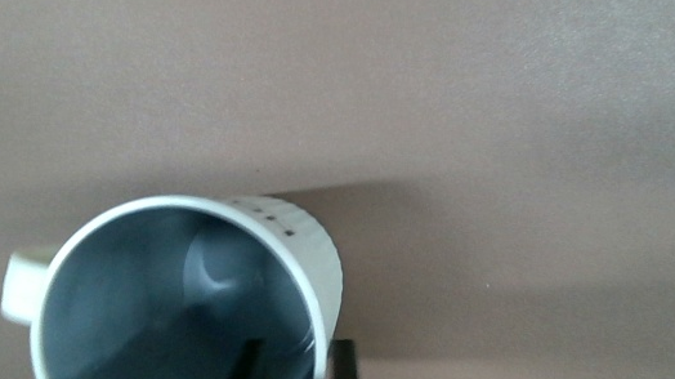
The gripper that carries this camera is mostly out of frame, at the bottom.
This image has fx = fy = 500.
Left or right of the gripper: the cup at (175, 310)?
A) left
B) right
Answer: A
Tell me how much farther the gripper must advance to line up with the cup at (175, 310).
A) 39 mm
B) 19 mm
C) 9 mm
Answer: A
